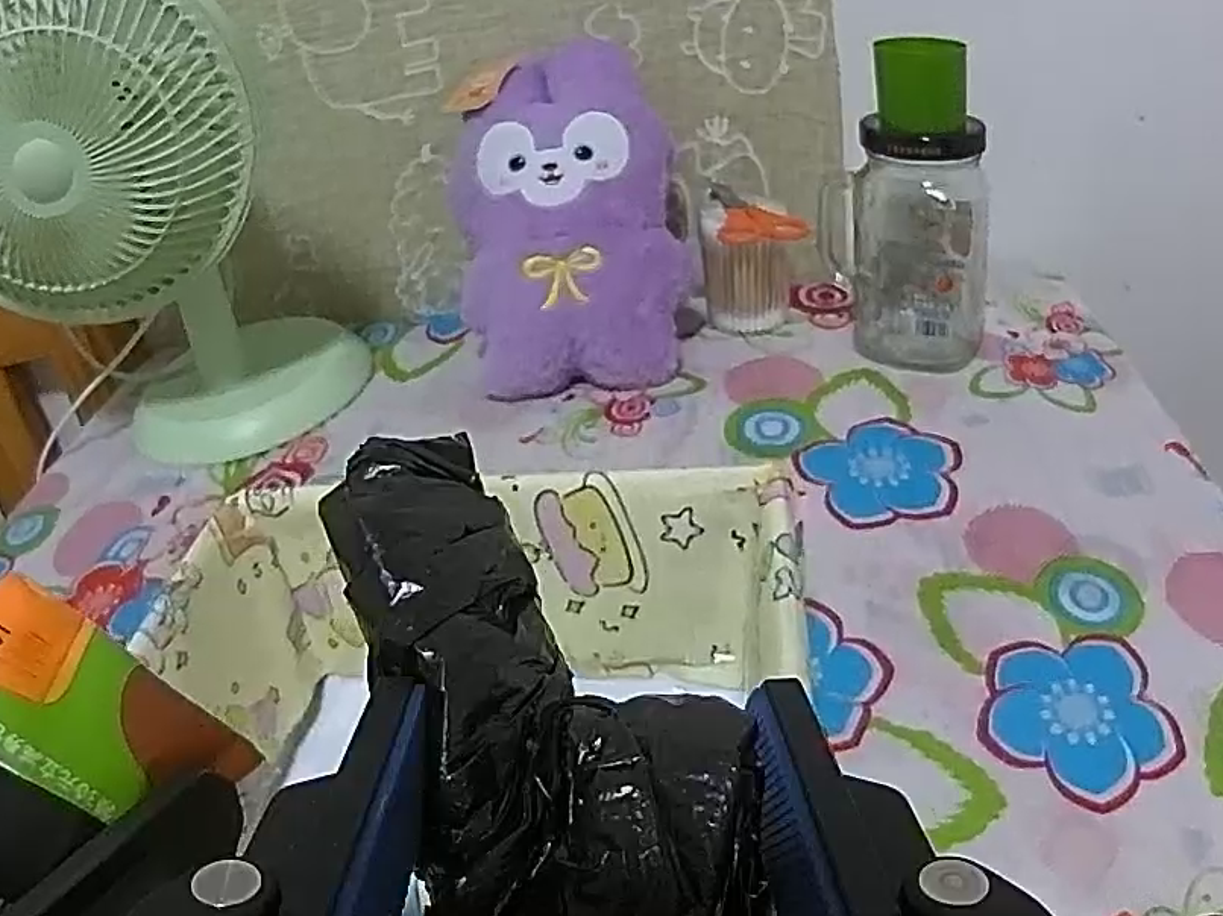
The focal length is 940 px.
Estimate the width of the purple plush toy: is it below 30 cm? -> Yes
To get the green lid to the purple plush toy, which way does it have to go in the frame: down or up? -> Down
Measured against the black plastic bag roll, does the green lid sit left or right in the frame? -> Right
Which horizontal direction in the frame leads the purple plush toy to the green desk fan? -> Left
